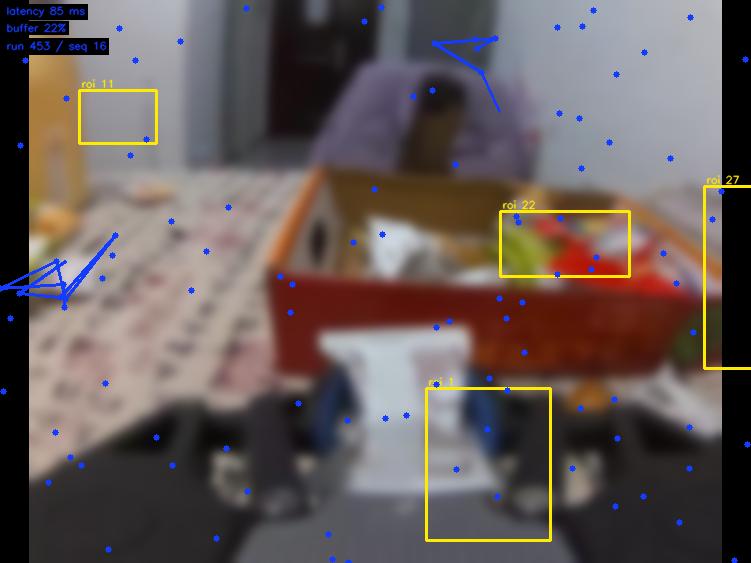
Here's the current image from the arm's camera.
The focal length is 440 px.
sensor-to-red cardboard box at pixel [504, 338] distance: 0.239 metres
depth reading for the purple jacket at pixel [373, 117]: 1.133 metres
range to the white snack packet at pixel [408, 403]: 0.126 metres
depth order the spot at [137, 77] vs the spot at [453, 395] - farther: the spot at [137, 77]
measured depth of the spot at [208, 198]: 0.538 metres
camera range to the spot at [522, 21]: 2.102 metres
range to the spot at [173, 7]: 2.060 metres
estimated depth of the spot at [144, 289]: 0.330 metres
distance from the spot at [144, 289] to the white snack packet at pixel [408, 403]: 0.290 metres
